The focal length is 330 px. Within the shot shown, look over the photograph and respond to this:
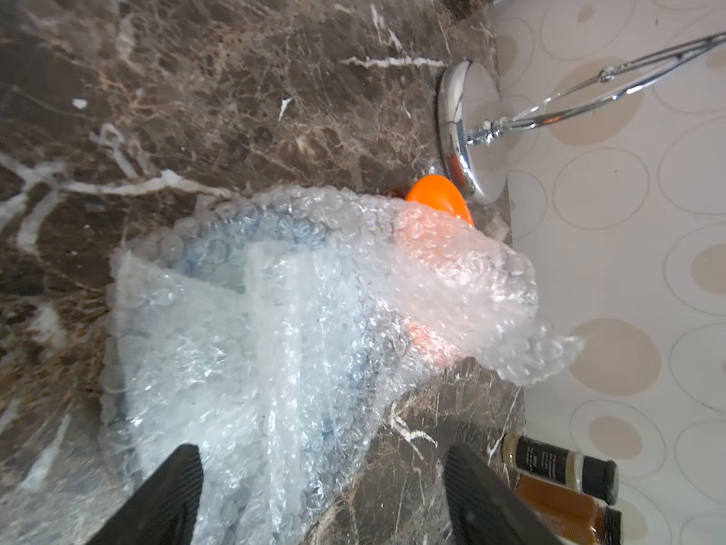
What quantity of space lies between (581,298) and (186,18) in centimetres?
57.9

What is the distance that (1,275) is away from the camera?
0.297 ft

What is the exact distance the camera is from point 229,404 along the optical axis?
124 mm

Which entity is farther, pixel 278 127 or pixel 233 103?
pixel 278 127

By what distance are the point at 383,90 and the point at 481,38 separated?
10.59 inches

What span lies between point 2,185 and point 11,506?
0.098 metres

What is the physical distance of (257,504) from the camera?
128mm

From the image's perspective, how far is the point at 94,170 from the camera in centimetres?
11.2

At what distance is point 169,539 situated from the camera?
7.2 cm

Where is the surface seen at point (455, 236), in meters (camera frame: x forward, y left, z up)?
(0.179, -0.047, 0.018)

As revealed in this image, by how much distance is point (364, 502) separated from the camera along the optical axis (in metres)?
0.225

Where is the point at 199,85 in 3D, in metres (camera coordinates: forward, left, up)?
(0.147, 0.078, 0.083)

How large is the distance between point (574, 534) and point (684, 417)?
210 mm

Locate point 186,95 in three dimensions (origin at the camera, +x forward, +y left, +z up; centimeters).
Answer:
(14.2, 8.1, 7.6)

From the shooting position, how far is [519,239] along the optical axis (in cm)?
57.4

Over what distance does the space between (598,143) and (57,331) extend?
618mm

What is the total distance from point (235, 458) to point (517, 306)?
146 mm

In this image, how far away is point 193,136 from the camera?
0.143m

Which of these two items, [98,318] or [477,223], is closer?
[98,318]

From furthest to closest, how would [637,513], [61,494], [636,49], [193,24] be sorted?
[637,513] > [636,49] > [193,24] > [61,494]

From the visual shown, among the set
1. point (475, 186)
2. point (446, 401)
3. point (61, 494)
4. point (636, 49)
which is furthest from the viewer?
point (636, 49)

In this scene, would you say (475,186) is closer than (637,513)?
Yes

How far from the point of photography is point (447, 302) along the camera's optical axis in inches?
6.65
